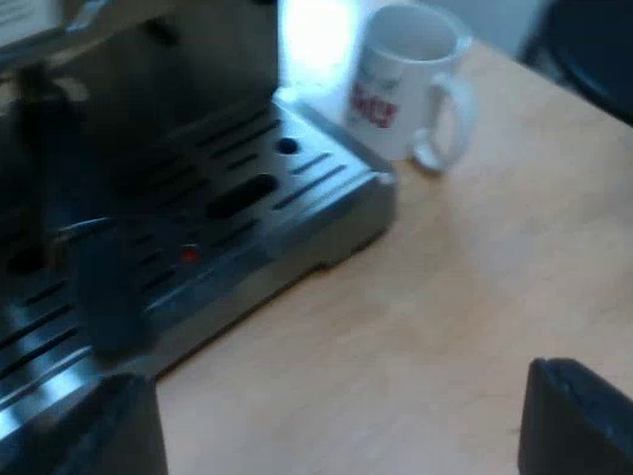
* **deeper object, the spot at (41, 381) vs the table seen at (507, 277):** the table seen at (507, 277)
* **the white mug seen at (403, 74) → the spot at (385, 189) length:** 9.4 cm
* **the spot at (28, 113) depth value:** 28.6 cm
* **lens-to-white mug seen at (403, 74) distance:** 53.8 cm
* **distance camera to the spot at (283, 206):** 47.1 cm
